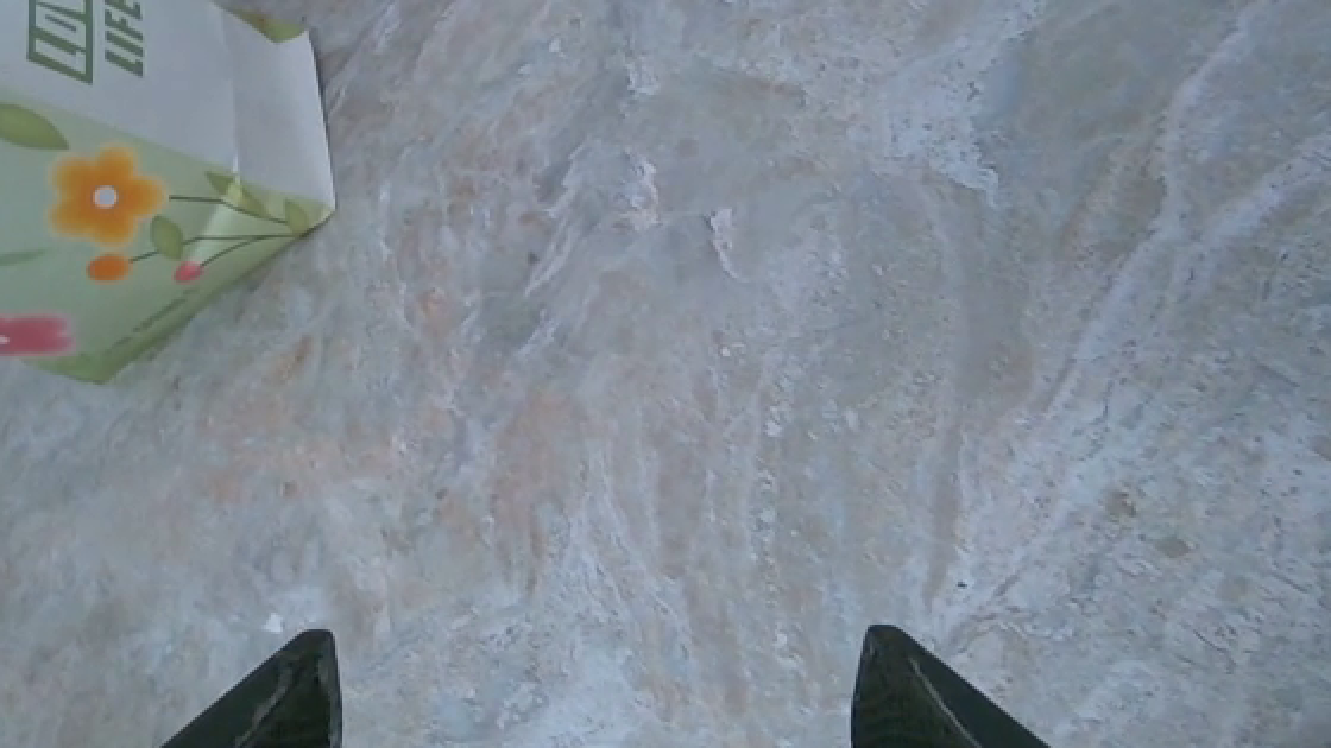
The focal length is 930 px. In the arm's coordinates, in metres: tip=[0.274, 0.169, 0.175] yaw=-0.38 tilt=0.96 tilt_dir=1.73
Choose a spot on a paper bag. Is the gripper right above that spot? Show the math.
Paper bag: at (60, 148)
Where the gripper would land: (1010, 657)
Offset right in the picture ≈ -0.282 m
Offset up in the picture ≈ 0.181 m
Picture right, in the arm's axes = (cos(yaw), sin(yaw)) = (cos(-0.38), sin(-0.38)) = (0.929, -0.371)
Picture up, in the arm's axes = (-sin(yaw), cos(yaw)) = (0.371, 0.929)
Move = offset right * picture right + offset up * picture up = -0.282 * (0.929, -0.371) + 0.181 * (0.371, 0.929) = (-0.195, 0.273) m
New position = tip + move = (0.274, 0.169) + (-0.195, 0.273) = (0.079, 0.442) m
Distance to move = sqrt((-0.195)^2 + 0.273^2) = 0.335 m
Lined up (within 0.02 m)? 0.335 >= 0.02, so no
